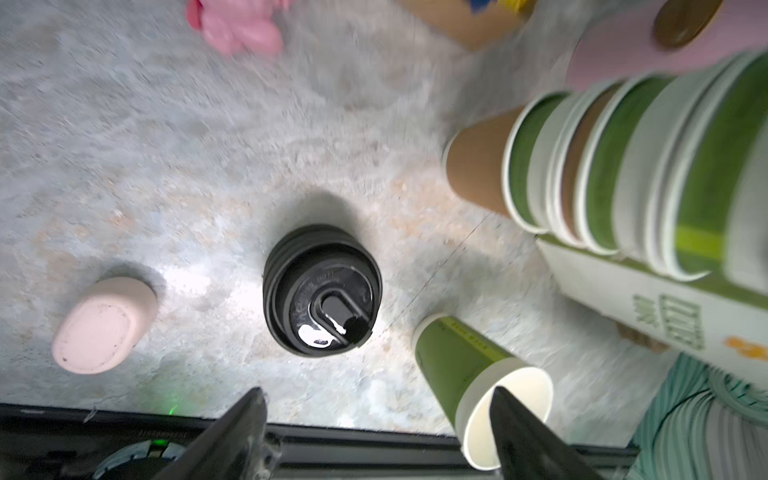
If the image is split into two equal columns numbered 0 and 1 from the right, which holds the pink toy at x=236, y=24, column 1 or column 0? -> column 1
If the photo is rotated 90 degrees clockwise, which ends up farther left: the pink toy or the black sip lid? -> the black sip lid
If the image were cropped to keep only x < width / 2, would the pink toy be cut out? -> no
